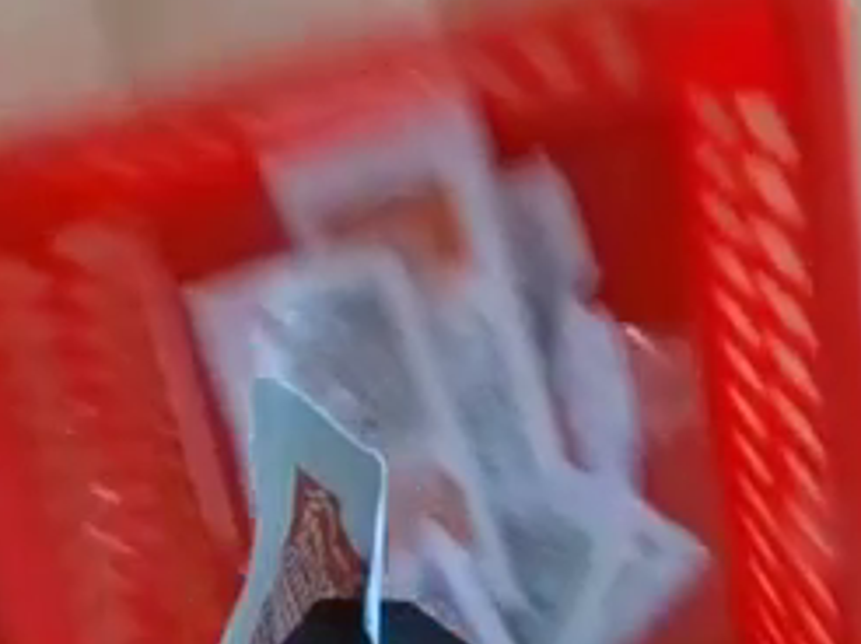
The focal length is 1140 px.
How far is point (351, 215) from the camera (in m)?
0.177
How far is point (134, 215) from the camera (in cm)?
18.6
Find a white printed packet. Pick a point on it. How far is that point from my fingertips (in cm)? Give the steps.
Where the fingertips would meet: at (384, 642), depth ≈ 10.9 cm
White printed packet: at (383, 187), depth ≈ 17.5 cm
Ahead = object depth − fingertip depth = 17.5 − 10.9 = 6.6 cm
Right of the fingertips ≈ 0.6 cm
Down from the fingertips ≈ -5.9 cm
Straight-line distance = √(ahead² + right² + down²) = √(6.6² + 0.6² + (-5.9)²) = 8.9 cm
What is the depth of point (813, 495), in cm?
14.9
